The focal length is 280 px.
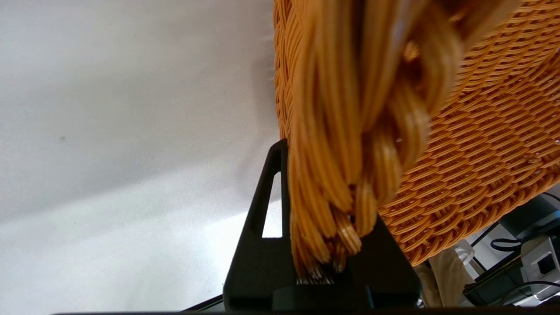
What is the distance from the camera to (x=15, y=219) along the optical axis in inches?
5.79

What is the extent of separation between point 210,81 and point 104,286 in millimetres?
195

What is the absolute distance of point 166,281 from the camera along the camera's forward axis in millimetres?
252

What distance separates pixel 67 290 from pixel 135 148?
14.4 centimetres

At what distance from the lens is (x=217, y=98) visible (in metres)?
0.14

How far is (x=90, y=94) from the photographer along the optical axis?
11.9 cm

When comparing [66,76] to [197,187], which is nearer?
[66,76]

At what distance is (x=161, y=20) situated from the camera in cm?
11.1

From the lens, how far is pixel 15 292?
0.19 m

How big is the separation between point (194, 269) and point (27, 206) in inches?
5.74

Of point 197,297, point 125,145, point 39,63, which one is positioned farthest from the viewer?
point 197,297

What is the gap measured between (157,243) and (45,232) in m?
0.07

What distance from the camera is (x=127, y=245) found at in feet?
0.65

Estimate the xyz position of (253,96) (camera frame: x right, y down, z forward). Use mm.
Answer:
(-17, -35, 153)

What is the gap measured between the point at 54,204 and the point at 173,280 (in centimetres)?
14.0

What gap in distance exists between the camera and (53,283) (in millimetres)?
195

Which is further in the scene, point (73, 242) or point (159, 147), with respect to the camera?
point (73, 242)

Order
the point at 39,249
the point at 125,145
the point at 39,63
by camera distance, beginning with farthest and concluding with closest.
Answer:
the point at 39,249, the point at 125,145, the point at 39,63

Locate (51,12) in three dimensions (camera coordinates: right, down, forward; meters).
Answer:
(-0.080, -0.051, 0.096)

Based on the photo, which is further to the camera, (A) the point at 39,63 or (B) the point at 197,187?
(B) the point at 197,187

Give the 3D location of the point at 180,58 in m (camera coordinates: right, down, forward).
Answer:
(-0.046, -0.045, 0.124)

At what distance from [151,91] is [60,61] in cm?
3.3

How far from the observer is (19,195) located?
0.14 meters
